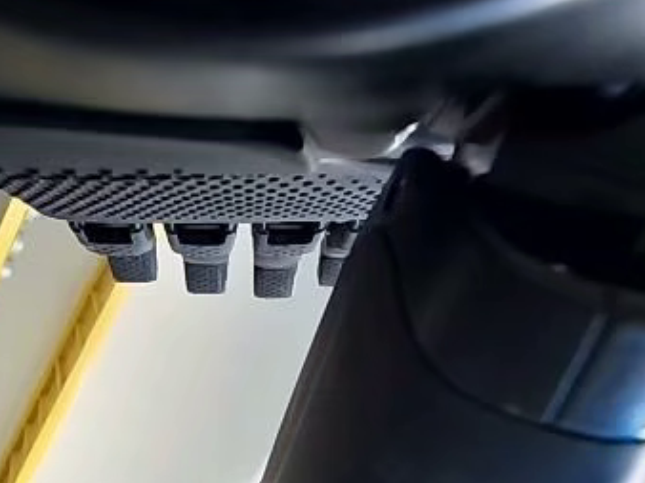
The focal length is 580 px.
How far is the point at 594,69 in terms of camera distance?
0.052 meters

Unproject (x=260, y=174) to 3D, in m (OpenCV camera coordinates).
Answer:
(-0.008, -0.008, 0.071)

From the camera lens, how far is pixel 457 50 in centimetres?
5.0

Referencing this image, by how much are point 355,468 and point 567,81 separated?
0.041m

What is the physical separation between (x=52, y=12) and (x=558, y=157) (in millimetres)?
44

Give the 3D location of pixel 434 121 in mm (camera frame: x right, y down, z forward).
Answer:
(10, -11, 56)

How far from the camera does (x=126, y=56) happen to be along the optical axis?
0.050 metres

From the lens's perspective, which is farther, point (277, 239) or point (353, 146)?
point (277, 239)

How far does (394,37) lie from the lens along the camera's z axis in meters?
0.049

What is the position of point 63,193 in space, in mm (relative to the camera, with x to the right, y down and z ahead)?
(-39, -7, 85)

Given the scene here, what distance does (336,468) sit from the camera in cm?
6.1

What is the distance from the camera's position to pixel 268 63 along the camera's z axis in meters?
0.051

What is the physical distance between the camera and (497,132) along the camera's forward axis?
2.19 inches

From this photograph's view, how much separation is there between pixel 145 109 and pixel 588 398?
4.8cm

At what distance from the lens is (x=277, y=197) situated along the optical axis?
0.287 feet

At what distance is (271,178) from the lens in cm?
7.6

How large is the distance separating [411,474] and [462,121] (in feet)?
0.114

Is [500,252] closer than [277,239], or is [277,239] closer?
[500,252]
